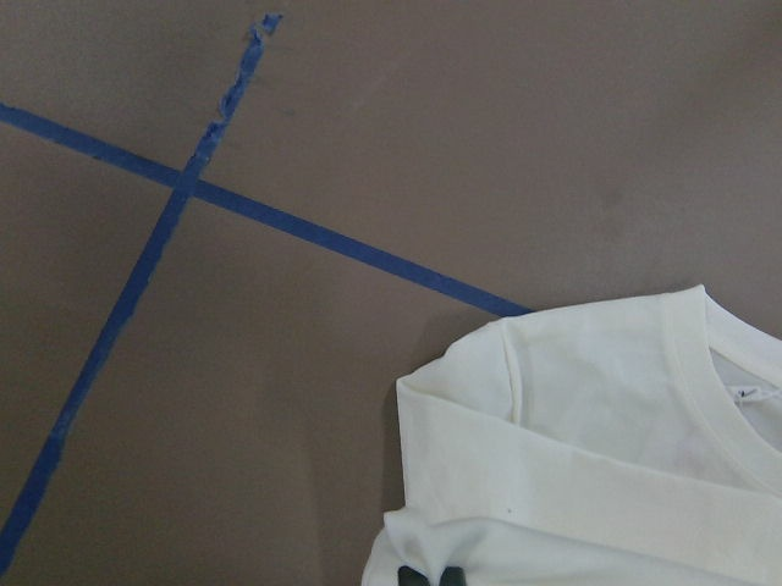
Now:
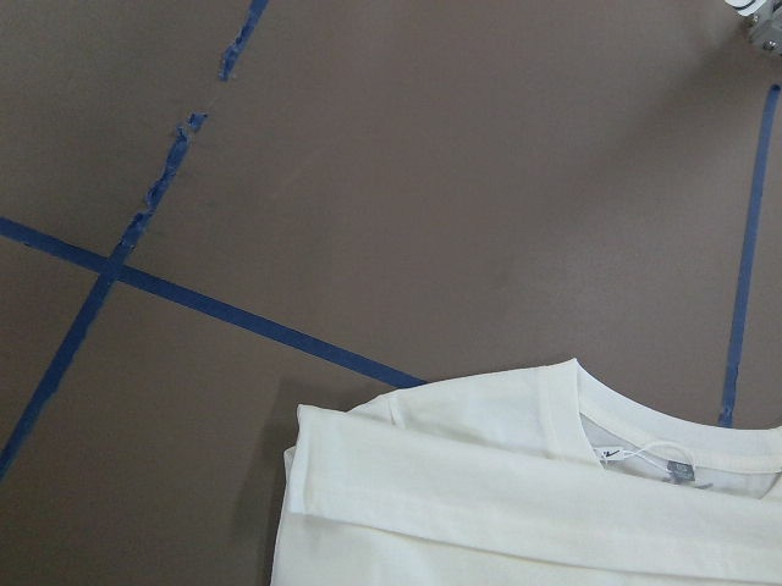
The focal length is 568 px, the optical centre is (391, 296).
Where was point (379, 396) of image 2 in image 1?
[486, 325]
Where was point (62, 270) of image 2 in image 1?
[134, 185]
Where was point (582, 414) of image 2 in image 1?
[711, 348]
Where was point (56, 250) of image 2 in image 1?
[127, 163]
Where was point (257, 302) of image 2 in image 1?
[343, 220]
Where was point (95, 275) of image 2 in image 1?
[169, 190]
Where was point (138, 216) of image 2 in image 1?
[212, 126]
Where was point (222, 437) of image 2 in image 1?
[311, 366]
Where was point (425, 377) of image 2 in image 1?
[531, 304]
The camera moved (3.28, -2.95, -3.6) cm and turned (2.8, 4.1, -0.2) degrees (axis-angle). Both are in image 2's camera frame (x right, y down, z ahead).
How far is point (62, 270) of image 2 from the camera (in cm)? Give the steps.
In image 1: (134, 185)
Lens distortion: small
Without the rotation = (134, 185) rotated by (-2.8, -4.1, 0.2) degrees = (86, 209)
Shift in y = 209 − 270 = -61 px
Pixels from centre = 209 − 296 = -87 px
Depth = (focal length × move down − pixels from centre × move ahead) / shift = (568 × (-2.95) − (-87) × (-3.6)) / (-61) = (-1675.6 − 313.2) / (-61) = -1988.8 / (-61) = 32.6 cm
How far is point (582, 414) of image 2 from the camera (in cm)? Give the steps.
In image 1: (711, 348)
Lens distortion: small
Without the rotation = (711, 348) rotated by (-2.8, -4.1, 0.2) degrees = (661, 375)
Shift in x = 661 − 582 = 79 px
Pixels from centre = 661 − 391 = 270 px
Depth = (focal length × move right − pixels from centre × move ahead) / shift = (568 × 3.28 − 270 × (-3.6)) / 79 = (1863.04 − (-972)) / 79 = 2835.04 / 79 = 35.9 cm
